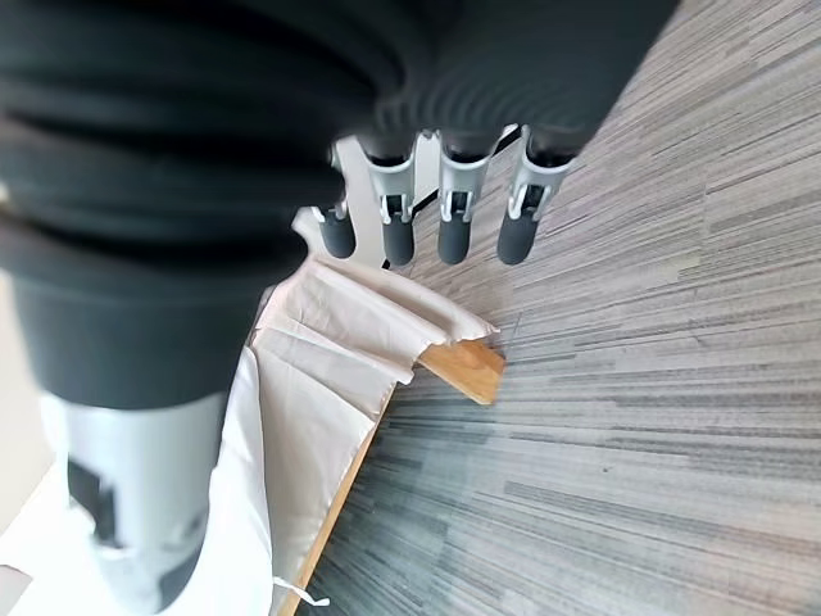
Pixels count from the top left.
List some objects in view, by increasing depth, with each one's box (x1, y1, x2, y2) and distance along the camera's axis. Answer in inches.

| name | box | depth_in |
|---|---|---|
| beige fabric cloth | [251, 257, 495, 580] | 30.2 |
| wooden frame | [277, 340, 504, 616] | 36.8 |

